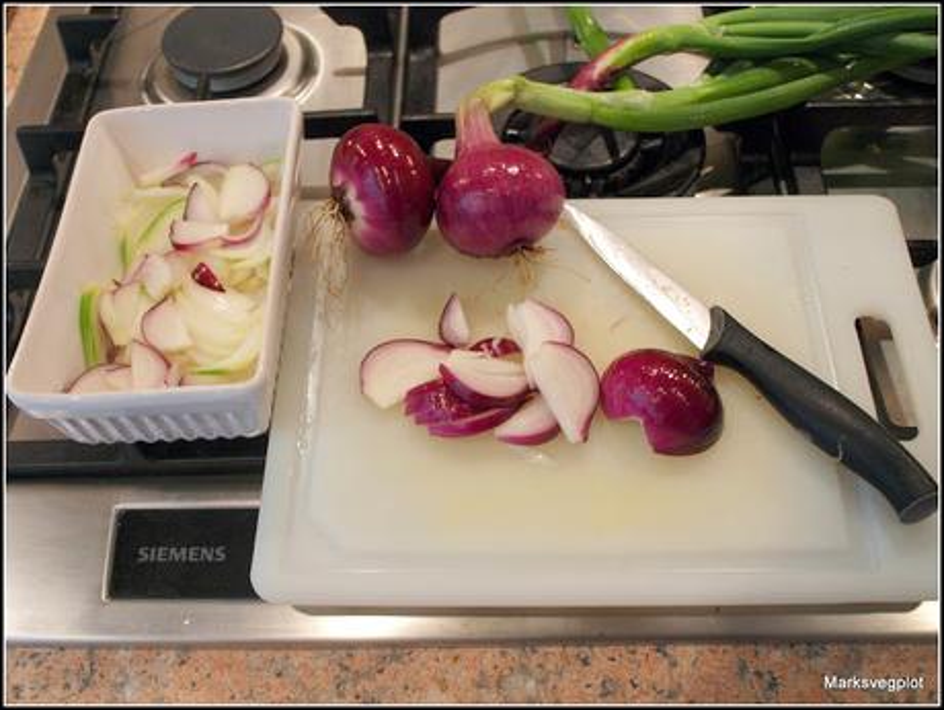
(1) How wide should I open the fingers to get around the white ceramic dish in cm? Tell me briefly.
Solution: Approximately 10.6 centimeters.
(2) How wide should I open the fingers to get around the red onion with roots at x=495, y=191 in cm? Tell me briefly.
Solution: Approximately 5.7 centimeters.
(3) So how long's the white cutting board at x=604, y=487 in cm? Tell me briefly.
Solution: That's around 29.8 centimeters.
